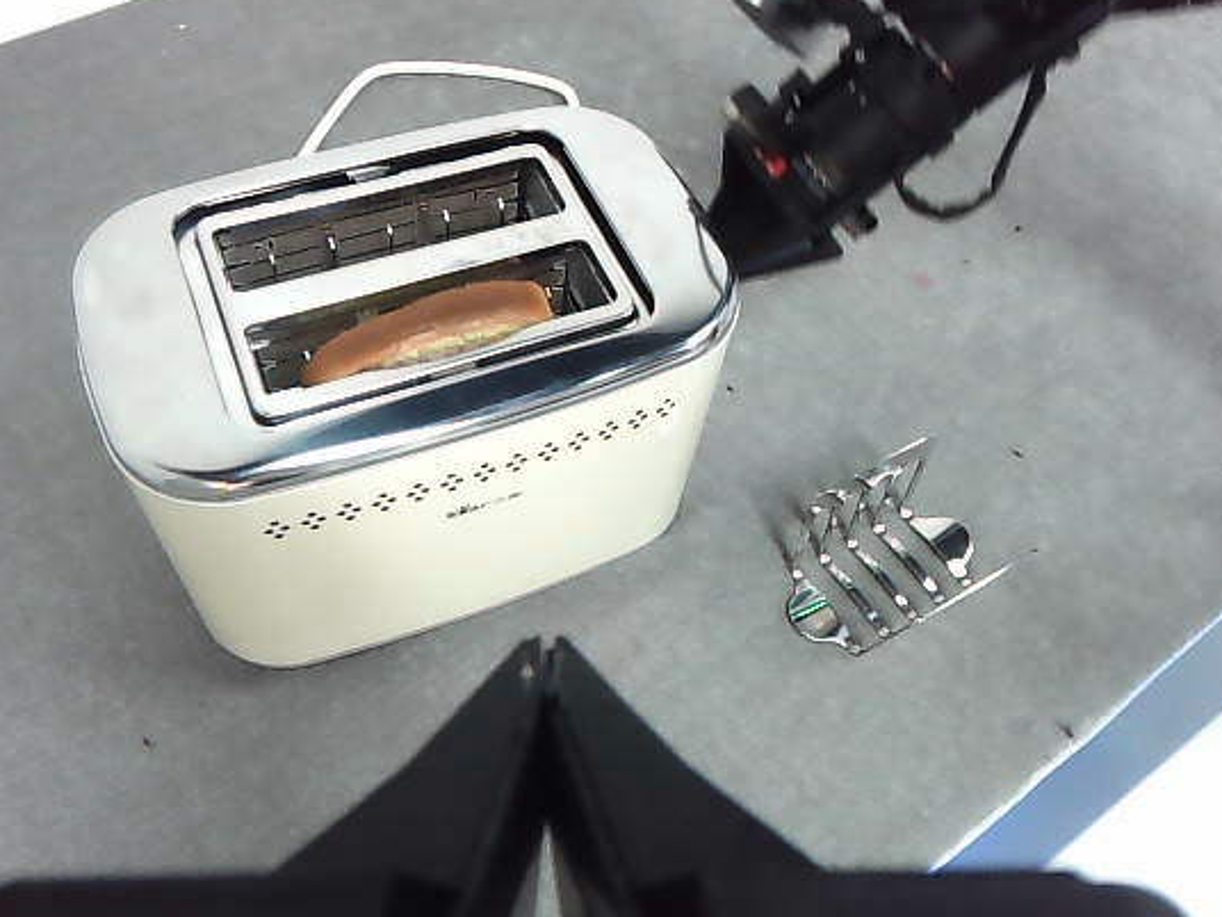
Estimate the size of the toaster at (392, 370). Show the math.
Real size ≈ 24.6 cm
Edge pixels: (143, 510), (694, 202)
Apparent size = √((694 - 143)² + (510 - 202)²) = 631 px
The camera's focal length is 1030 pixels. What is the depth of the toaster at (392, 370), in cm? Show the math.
Distance from the camera = focal length × real size / apparent size = 1030 × 24.6 / 631 = 40.2 cm
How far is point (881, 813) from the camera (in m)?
0.475
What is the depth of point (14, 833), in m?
0.458
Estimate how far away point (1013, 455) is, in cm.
58.8
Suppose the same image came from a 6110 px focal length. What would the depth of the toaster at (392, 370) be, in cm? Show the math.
Distance from the camera = focal length × real size / apparent size = 6110 × 24.6 / 631 = 238.2 cm
